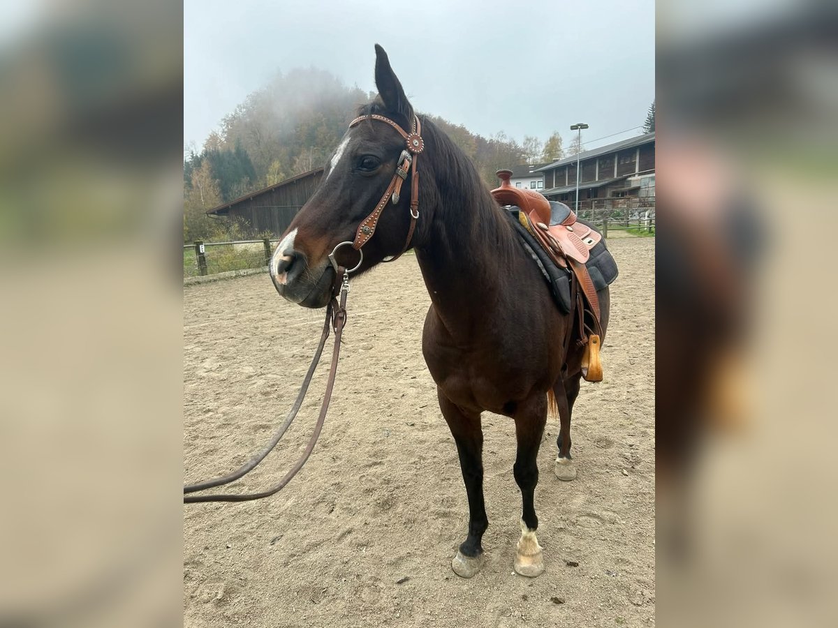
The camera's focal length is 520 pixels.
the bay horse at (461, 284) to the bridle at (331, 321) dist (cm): 43.1
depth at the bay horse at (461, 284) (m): 1.655
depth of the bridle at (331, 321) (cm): 152.6
